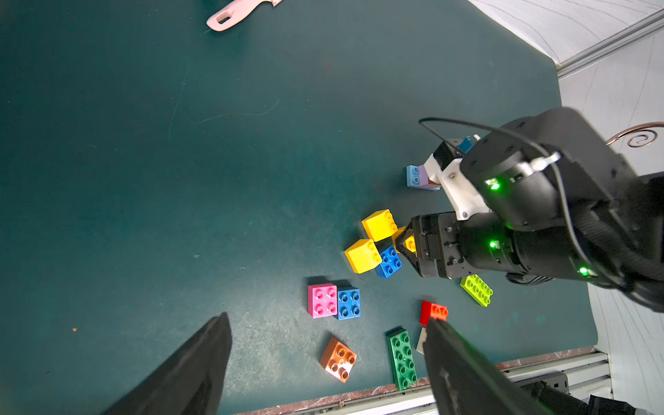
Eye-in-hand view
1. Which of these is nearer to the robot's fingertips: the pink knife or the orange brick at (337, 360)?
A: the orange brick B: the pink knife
A
